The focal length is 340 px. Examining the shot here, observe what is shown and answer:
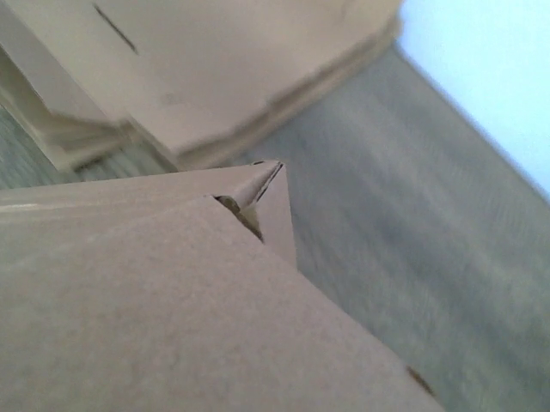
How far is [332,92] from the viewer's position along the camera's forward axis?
0.380 metres

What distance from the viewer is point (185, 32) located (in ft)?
1.073

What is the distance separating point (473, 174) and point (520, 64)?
14.0 cm

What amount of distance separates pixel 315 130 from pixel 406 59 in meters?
0.212

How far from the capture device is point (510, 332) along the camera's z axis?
0.335 metres

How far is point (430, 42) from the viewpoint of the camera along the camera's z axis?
0.449 m

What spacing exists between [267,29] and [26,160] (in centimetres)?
26.8

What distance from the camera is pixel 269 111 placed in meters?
0.318

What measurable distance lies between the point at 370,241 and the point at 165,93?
0.759 feet

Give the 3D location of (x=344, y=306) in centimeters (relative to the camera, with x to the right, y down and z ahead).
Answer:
(6.0, 8.6, 28.5)

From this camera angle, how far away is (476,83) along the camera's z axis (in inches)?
17.35

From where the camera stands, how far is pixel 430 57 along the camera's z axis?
0.460 meters

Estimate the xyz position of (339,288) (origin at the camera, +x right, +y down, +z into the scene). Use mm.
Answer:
(57, 72, 290)

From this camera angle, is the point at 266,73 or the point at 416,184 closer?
the point at 266,73

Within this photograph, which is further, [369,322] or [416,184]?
[416,184]

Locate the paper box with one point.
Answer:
[147,318]

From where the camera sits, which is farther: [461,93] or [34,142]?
[461,93]

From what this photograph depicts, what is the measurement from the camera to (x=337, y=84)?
1.271ft
